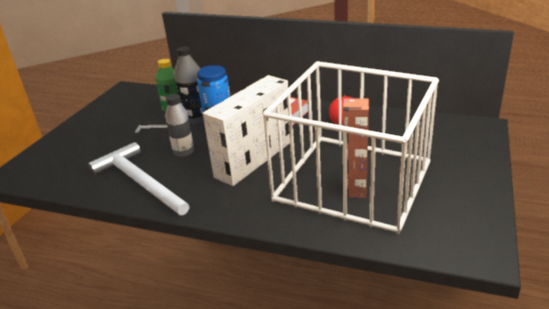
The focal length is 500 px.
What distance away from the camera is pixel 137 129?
1.260 meters

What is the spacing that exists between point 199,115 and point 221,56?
19.90 inches

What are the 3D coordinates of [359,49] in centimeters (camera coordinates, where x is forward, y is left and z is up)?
(153.0, -26.4, 32.4)

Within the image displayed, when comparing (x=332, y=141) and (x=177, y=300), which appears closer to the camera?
(x=332, y=141)

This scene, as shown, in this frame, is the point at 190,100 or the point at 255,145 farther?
the point at 190,100

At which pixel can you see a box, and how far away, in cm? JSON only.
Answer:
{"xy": [245, 129], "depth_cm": 102.1}

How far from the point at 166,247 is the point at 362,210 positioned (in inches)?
58.64

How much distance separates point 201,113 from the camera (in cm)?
127.2

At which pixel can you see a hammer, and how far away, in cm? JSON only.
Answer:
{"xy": [139, 176], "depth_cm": 106.0}

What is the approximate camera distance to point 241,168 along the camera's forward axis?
1.047 meters

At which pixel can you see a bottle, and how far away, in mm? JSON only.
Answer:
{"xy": [178, 127], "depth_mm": 1113}

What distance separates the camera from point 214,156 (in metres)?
1.034

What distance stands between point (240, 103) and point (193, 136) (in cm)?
25.6

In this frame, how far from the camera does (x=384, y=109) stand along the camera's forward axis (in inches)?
40.77

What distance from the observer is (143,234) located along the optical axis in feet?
7.675

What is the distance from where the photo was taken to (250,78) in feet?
5.664

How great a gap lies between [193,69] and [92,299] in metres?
1.247

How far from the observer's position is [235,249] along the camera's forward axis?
2205 mm

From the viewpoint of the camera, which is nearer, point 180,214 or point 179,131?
point 180,214

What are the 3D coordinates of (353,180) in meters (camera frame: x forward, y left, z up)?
(0.956, -0.151, -0.049)
